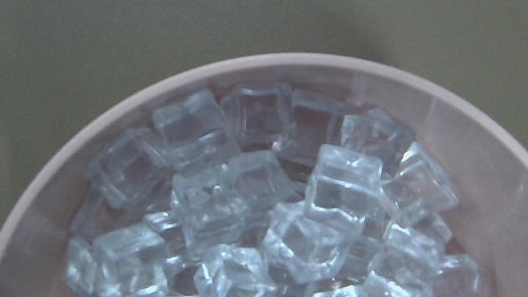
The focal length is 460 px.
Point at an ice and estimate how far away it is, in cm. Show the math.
Position in the image: (129, 253)
Endpoints: (99, 270), (162, 266)
Apparent size = √((162 − 99)² + (270 − 266)²) = 63 px
Real size ≈ 2.4 cm
Distance from the camera = focal length × real size / apparent size = 460 × 2.4 / 63 = 17.5 cm
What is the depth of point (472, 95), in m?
0.238
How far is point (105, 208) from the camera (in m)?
0.183
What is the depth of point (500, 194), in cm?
17.2
